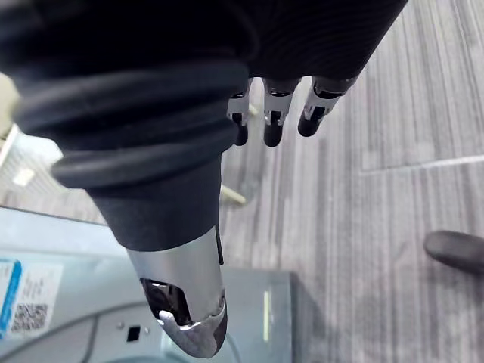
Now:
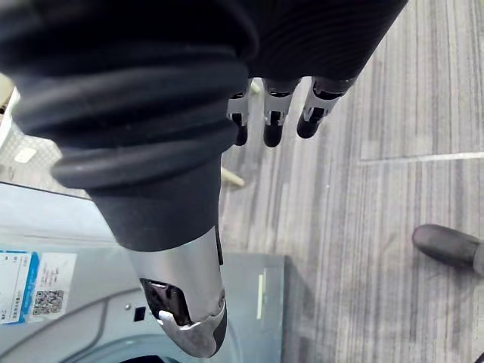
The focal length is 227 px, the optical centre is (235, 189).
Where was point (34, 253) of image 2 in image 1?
[17, 262]
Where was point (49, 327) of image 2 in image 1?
[29, 346]
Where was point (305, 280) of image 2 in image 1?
[313, 298]
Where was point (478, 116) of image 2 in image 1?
[477, 120]
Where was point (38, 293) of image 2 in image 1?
[18, 306]
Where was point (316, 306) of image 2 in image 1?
[327, 325]
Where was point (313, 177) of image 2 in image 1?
[315, 189]
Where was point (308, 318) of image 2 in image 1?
[320, 339]
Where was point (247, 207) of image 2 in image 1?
[249, 223]
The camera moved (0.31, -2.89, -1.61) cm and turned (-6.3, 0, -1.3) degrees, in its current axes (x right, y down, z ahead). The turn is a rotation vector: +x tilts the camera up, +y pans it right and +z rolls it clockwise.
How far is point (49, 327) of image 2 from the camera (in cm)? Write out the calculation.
Same point in image 1: (29, 346)
Lens distortion: too large to triangulate
Estimated depth ≈ 23.9 cm
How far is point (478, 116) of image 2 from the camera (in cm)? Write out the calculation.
Same point in image 1: (477, 120)
Lens distortion: too large to triangulate
Estimated depth ≈ 46.9 cm
